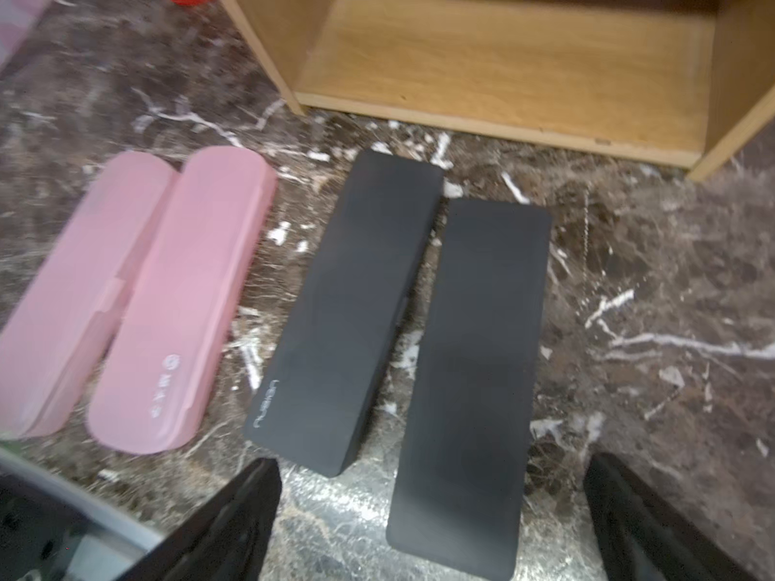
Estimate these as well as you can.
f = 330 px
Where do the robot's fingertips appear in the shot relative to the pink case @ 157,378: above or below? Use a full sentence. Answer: In the shot, the robot's fingertips are below the pink case @ 157,378.
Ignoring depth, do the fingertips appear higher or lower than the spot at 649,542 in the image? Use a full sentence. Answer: The fingertips are higher in the image.
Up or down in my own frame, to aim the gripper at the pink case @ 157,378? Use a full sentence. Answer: For pointing at the pink case @ 157,378, the required vertical shift in the tool frame is down.
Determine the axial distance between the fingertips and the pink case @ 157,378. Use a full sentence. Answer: The approach-axis offset between the TCP and the pink case @ 157,378 is 10.8cm.
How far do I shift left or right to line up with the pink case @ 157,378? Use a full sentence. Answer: Relative to the jaws, the side-to-side position of the pink case @ 157,378 is 18.3cm to the left.
